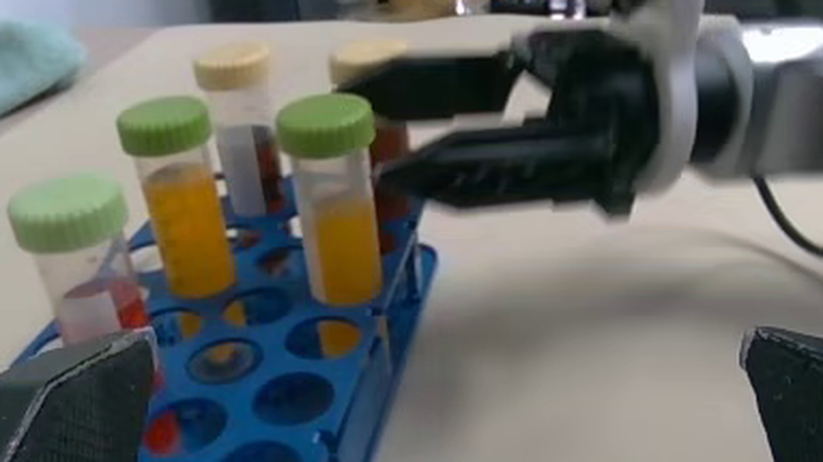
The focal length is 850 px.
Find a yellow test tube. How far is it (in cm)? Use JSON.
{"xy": [325, 132], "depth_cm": 28.4}
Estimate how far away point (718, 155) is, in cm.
32.3
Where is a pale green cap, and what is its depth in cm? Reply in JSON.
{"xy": [63, 215], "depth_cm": 24.4}
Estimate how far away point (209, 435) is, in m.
0.277
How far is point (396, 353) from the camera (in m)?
0.359
